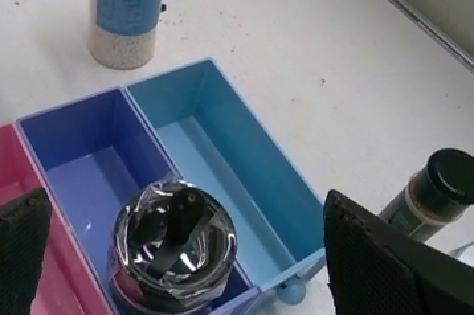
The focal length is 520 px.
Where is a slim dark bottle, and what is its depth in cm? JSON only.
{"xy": [452, 183], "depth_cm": 32.2}
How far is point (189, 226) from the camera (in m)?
0.237
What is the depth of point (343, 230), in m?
0.126
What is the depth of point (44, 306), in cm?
32.9
